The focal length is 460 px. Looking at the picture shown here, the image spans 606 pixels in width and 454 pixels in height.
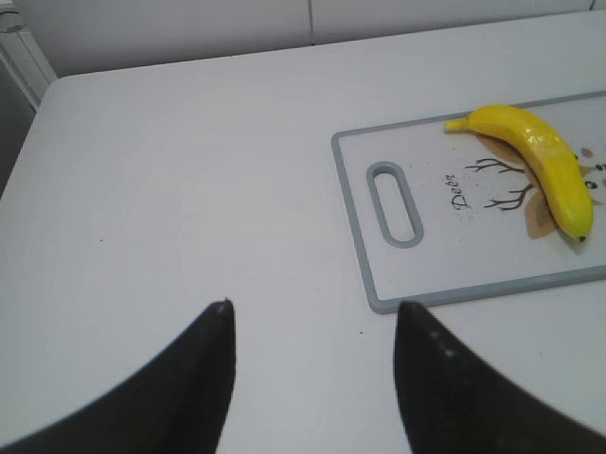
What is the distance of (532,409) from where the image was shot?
0.073 metres

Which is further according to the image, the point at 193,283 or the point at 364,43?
the point at 364,43

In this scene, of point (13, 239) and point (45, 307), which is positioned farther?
point (13, 239)

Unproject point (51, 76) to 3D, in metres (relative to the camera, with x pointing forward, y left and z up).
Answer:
(0.699, 0.379, 0.205)

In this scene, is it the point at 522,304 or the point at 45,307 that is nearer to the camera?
the point at 522,304

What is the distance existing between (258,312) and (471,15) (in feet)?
1.719

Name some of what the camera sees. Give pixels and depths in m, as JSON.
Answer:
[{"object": "board", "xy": [379, 280], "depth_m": 0.419}]

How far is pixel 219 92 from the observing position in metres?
0.613

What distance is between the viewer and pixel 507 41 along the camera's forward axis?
618 mm

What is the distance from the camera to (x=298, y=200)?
0.491 meters

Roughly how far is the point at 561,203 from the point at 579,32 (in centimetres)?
32.8

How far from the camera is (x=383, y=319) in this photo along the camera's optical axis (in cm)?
40.4

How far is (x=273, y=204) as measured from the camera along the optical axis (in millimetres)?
491

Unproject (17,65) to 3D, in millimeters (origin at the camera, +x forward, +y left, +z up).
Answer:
(672, 413, 212)

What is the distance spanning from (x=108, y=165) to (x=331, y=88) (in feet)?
0.947

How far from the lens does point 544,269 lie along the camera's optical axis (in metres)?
0.411

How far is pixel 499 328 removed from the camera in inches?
15.36

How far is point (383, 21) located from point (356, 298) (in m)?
0.433
